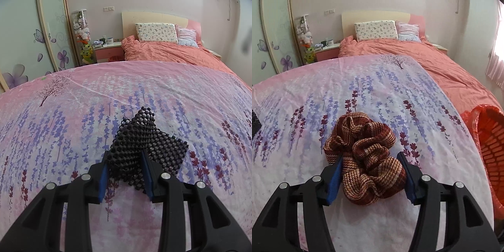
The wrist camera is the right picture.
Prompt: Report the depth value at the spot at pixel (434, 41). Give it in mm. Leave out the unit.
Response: 1943

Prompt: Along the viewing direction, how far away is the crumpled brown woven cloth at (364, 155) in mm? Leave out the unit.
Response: 101

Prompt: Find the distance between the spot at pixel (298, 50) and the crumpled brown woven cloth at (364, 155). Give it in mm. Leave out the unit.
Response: 2520

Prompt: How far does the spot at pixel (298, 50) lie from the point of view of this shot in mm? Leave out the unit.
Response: 1536

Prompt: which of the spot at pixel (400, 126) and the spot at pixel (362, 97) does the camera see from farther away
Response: spot at pixel (362, 97)

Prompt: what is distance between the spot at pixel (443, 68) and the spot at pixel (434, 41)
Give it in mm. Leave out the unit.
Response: 1741

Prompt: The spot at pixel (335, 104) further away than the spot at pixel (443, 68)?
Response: nope

